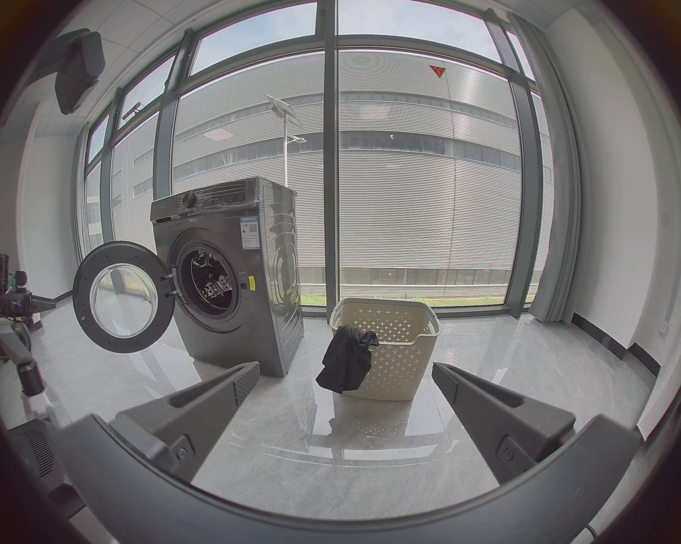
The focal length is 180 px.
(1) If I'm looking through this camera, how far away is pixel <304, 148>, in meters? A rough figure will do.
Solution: 1.05
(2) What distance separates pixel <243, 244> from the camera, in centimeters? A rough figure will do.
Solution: 58
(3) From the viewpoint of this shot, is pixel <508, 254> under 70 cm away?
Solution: no
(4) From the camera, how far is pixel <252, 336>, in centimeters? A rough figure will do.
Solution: 69
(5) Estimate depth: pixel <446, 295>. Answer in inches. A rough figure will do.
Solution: 50
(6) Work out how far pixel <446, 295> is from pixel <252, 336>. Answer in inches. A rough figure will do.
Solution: 51
